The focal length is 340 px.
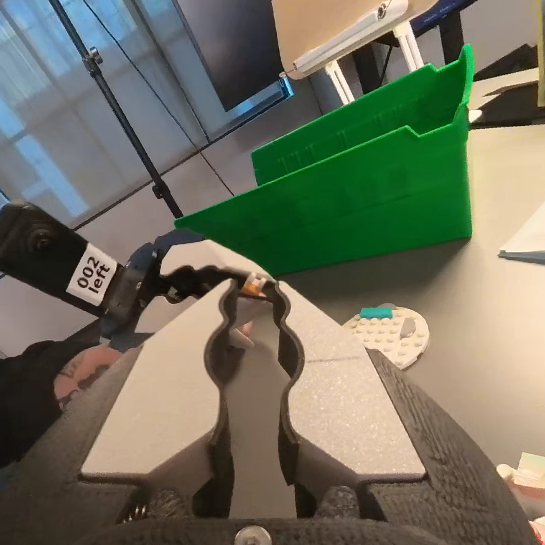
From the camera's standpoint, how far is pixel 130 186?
2.701 m

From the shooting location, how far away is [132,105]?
8.402 feet

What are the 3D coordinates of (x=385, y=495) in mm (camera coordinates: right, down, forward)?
(20, 40, 57)

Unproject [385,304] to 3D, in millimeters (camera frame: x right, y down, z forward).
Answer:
(82, 26, 250)

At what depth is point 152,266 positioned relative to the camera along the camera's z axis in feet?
0.756

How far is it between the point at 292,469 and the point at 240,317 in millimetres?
221

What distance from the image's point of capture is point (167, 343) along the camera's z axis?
0.094m

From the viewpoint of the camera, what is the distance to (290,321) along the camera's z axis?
106 mm

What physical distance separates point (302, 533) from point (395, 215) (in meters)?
0.276

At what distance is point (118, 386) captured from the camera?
0.258 feet

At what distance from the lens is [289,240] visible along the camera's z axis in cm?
34.4

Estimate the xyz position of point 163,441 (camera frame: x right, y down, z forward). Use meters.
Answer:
(-0.023, 0.035, 0.065)

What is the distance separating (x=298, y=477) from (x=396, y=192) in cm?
24.8

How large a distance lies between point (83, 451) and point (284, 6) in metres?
0.698

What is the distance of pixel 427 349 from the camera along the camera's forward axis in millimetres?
208

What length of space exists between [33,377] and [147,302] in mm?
186

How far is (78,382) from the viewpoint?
290 mm

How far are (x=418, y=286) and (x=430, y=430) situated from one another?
0.682 feet
